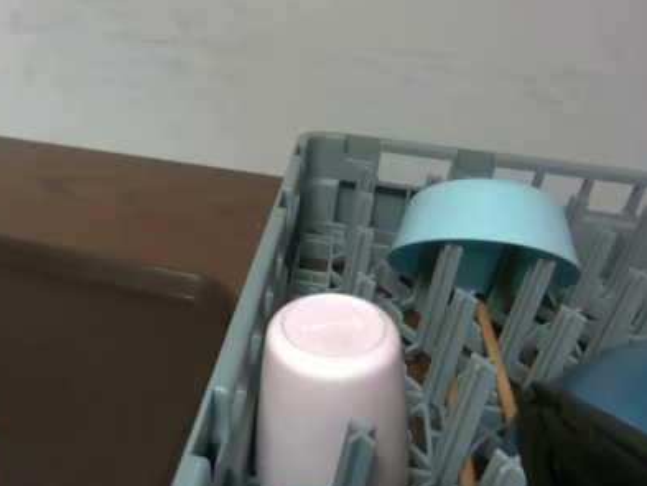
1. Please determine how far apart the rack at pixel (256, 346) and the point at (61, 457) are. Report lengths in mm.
Straight line: 129 mm.
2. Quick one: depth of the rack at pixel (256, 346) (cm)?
Maybe 24.0 cm.
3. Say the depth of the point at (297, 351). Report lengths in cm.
About 21.8 cm.
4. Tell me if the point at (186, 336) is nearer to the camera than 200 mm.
no
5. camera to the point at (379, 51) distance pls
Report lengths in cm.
Estimated at 54.8 cm.
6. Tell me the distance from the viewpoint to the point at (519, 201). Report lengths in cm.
Maybe 33.2 cm.
